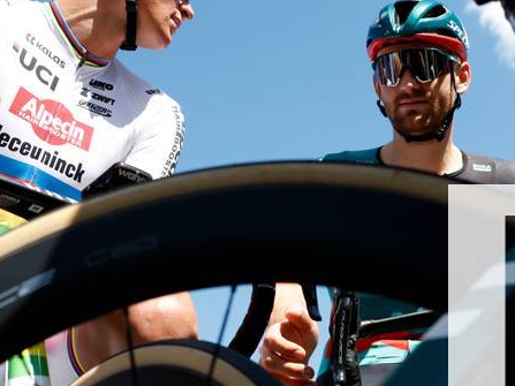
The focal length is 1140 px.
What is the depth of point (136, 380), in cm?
121.3
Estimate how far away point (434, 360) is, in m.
0.94
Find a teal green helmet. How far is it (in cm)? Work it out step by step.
Position in the image: (417, 28)
Edges: (369, 27), (464, 29)
Size in pixels = sqrt((464 - 369)^2 + (29 - 27)^2) = 95 px
Physical size: about 20.1 cm
Distance = focal length * physical size / size in pixels = 1140 * 20.1 / 95 = 241.2 cm
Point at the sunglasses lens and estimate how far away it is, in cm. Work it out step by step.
Position in the image: (411, 61)
Edges: (375, 69), (448, 61)
Size in pixels = sqrt((448 - 375)^2 + (69 - 61)^2) = 73 px
Physical size: about 15.4 cm
Distance = focal length * physical size / size in pixels = 1140 * 15.4 / 73 = 240.5 cm
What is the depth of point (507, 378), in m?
0.94
